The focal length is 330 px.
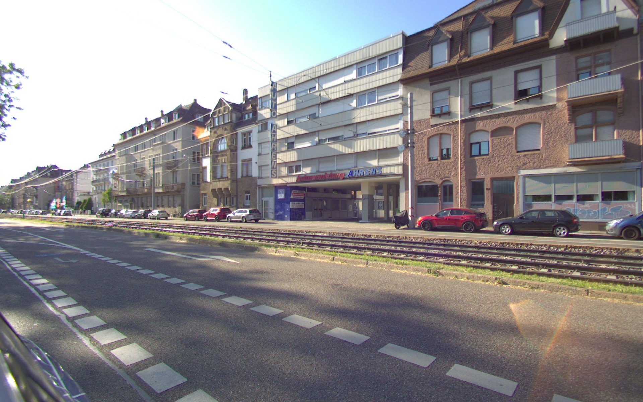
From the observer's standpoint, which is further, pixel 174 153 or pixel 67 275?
pixel 174 153

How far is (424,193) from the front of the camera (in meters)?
29.1

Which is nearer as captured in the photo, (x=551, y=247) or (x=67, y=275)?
(x=67, y=275)

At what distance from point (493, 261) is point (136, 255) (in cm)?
1033

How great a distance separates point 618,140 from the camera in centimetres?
1866

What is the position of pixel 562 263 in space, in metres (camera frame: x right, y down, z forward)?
(6.05, 1.53, 8.22)

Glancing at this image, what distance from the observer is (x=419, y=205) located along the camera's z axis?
27.4 m

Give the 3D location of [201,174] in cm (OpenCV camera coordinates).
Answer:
(-1742, -378, 5048)

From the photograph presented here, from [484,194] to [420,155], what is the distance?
5.68 metres

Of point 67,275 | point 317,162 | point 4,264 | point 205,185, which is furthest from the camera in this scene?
point 205,185

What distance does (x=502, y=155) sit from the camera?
23194mm

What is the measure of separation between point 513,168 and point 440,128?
6.00 m

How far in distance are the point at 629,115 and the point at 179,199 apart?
54465 mm

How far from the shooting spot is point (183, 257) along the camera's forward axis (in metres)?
9.47

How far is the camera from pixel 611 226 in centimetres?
1597

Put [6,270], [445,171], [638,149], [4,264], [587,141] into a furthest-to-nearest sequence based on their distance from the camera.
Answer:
[445,171] > [587,141] > [638,149] > [4,264] > [6,270]

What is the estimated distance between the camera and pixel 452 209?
69.3 ft

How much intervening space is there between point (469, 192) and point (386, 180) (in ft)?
24.3

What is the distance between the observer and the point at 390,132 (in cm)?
2915

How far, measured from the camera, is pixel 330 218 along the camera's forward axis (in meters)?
42.7

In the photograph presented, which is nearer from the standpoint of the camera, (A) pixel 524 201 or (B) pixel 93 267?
(B) pixel 93 267

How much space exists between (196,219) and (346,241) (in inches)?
1277

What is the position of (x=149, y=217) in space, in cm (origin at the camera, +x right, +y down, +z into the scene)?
(-2613, 266, 5218)
